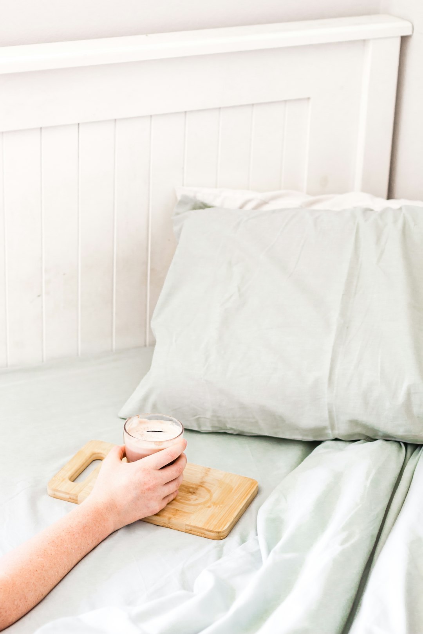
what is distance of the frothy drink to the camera 139cm
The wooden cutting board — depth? 137cm
